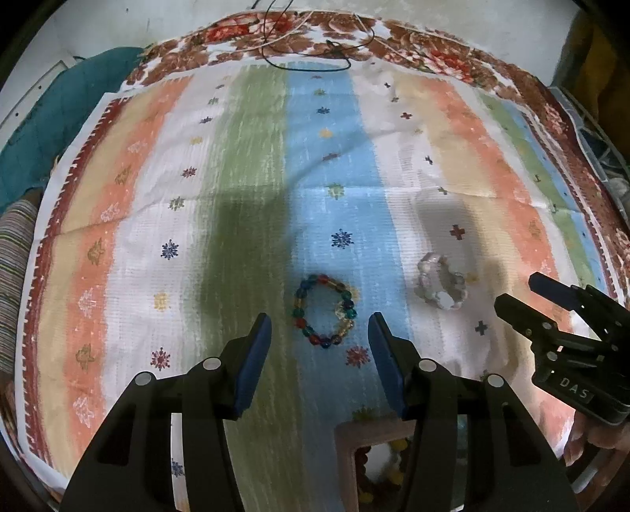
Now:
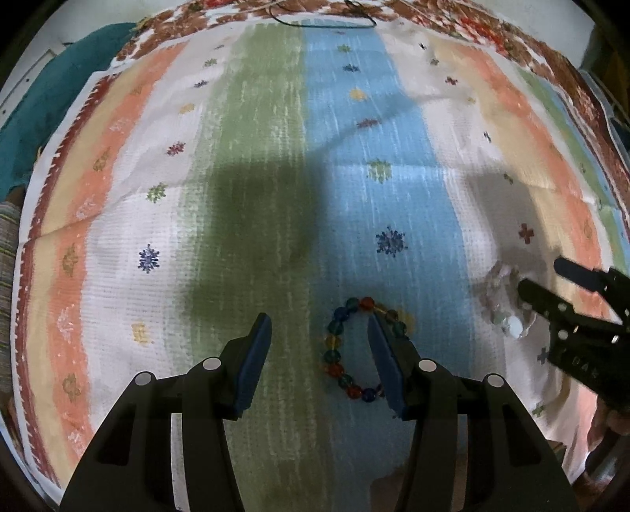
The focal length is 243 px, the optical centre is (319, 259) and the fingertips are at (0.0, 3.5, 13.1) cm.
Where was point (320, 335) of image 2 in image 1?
[290, 299]
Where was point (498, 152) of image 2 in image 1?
[438, 171]
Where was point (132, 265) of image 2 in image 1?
[156, 254]
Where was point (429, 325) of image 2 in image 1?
[370, 296]
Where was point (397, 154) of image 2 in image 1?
[349, 178]
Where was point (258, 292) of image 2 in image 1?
[249, 271]
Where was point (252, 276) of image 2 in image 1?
[244, 262]
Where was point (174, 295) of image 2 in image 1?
[189, 273]
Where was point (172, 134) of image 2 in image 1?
[185, 161]
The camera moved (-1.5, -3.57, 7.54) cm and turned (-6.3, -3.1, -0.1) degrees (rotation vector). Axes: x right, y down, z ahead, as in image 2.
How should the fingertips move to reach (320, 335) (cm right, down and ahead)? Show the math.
In image 1: (290, 299)
Lens distortion: small
With the camera's turn undone = (290, 299) rotated by (6.3, 3.1, 0.1) degrees = (303, 272)
Parallax in y = 272 − 335 = -63 px
Pixels from centre = 272 − 259 = 13 px
Depth = (focal length × move down − pixels from centre × move ahead) / parallax = (243 × (-3.57) − 13 × 7.54) / (-63) = (-867.51 − 98.02) / (-63) = -965.53 / (-63) = 15.3 cm
Right of the camera = (x − centre x) × depth / focal length = (320 − 319) × 15.3 / 243 = 0.1 cm
Down from the camera = (y − centre y) × depth / focal length = (335 − 259) × 15.3 / 243 = 4.8 cm
From the fingertips = (right, down, depth) − fingertips = (0.1, 4.8, 15.3) − (0.0, 3.5, 13.1) = (0.1, 1.3, 2.2) cm
Between the fingers? no
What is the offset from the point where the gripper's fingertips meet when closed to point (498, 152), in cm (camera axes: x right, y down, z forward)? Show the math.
In image 1: (438, 171)
Lens distortion: too large to triangulate
Estimated depth ≈ 19.1 cm
Right of the camera ≈ 19.6 cm
Down from the camera ≈ -11.7 cm
From the fingertips = (right, down, depth) − fingertips = (19.6, -11.7, 19.1) − (0.0, 3.5, 13.1) = (19.6, -15.2, 6.0) cm
Between the fingers? no
